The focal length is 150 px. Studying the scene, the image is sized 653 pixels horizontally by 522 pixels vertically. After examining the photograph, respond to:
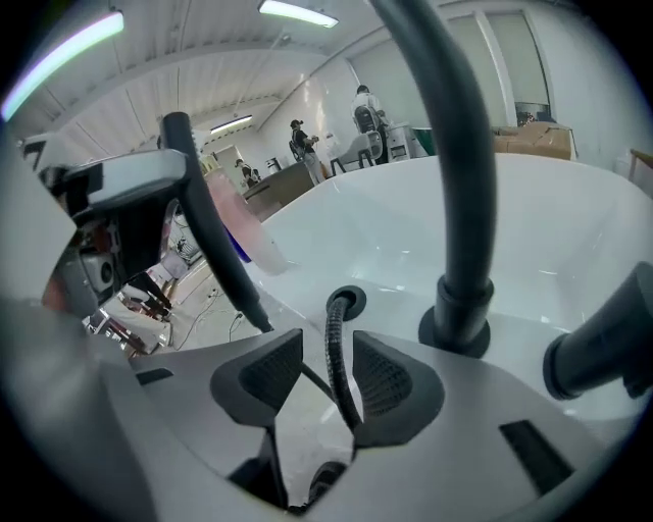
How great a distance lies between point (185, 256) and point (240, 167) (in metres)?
3.39

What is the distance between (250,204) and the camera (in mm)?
1793

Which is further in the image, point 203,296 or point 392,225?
point 203,296

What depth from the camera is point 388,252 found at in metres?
0.84

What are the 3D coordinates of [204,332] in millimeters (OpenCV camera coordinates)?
(-1169, 734, 1161)

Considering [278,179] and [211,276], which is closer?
[278,179]

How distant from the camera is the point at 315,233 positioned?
0.79m

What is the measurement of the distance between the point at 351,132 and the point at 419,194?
11.970 feet

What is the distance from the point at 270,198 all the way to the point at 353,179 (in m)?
0.94

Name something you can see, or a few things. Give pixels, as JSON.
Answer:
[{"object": "holder", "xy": [348, 301]}, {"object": "ribbed black hose", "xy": [338, 346]}]

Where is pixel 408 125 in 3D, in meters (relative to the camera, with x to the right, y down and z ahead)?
(1.516, -2.445, 2.229)

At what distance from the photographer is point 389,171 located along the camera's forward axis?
638 millimetres

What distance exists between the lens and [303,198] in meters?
0.77

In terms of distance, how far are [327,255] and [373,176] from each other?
0.47 m

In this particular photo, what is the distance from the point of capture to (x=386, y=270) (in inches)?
31.13

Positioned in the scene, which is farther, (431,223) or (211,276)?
(211,276)

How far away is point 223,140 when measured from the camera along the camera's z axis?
422.3cm

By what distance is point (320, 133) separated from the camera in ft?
11.48
